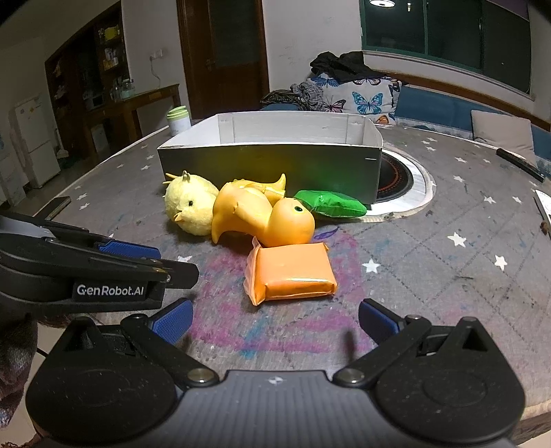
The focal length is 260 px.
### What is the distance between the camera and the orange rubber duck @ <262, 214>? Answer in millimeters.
213 millimeters

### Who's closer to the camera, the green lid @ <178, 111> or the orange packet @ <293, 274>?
The orange packet

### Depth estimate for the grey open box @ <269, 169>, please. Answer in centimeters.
28 centimeters

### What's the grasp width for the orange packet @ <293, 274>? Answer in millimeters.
43 millimeters

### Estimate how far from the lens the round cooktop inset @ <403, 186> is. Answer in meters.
0.33 meters

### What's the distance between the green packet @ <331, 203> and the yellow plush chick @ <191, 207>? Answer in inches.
5 inches

